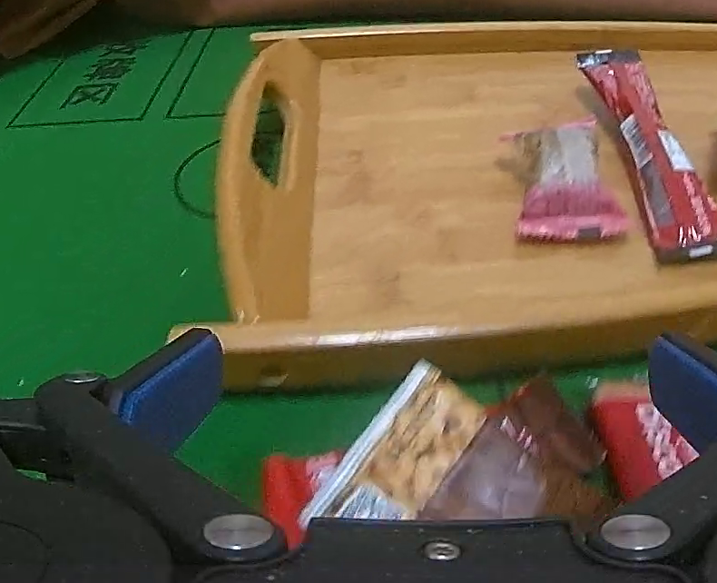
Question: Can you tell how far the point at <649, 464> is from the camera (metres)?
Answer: 0.176 metres.

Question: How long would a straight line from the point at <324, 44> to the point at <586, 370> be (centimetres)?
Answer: 26.0 centimetres.

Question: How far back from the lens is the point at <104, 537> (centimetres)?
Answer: 6.3 centimetres.

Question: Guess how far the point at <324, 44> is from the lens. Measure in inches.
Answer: 15.2 inches.

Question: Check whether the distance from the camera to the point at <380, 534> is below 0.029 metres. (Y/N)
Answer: N.

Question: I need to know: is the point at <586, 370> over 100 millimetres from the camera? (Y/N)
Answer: Y.

